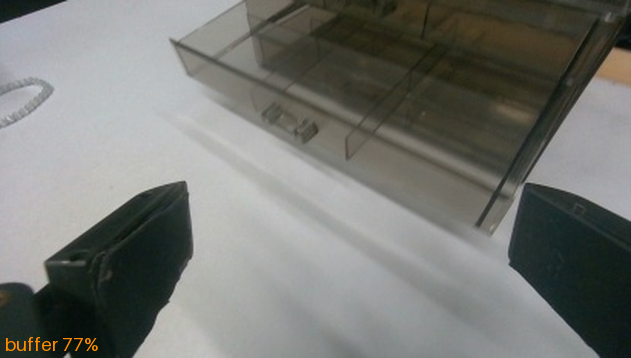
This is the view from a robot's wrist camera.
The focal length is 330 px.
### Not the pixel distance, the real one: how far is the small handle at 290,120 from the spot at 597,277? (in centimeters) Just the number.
14.7

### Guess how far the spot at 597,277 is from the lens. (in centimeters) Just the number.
6.7

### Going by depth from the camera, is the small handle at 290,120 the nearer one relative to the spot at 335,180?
yes

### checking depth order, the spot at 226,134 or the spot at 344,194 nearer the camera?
spot at 344,194

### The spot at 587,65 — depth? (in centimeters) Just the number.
14.5

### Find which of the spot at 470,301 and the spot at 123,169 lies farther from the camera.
spot at 123,169

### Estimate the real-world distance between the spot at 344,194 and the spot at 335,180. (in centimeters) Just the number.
1.3

